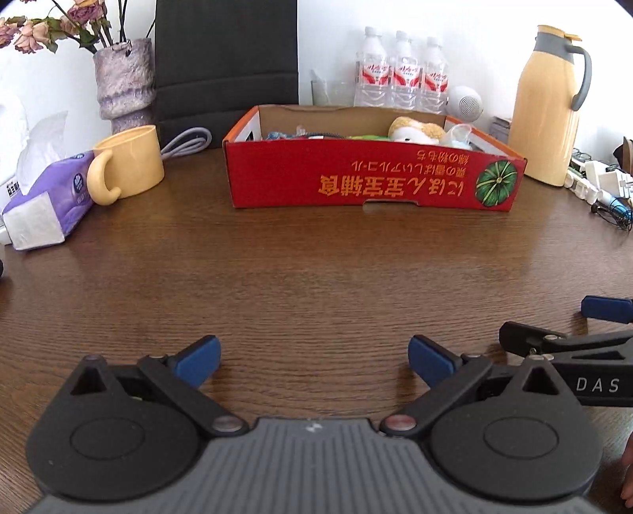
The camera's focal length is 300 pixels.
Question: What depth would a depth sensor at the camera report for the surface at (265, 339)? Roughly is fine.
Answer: ~17 centimetres

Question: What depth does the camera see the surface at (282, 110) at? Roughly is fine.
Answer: ~42 centimetres

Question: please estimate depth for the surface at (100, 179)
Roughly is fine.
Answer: ~26 centimetres

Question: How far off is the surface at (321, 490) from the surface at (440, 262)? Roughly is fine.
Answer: ~21 centimetres

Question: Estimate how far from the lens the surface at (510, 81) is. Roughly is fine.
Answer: ~48 centimetres

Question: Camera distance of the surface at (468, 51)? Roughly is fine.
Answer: ~45 centimetres

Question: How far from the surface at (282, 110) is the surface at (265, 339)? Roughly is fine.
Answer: ~38 centimetres

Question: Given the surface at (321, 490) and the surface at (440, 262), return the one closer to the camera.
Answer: the surface at (321, 490)

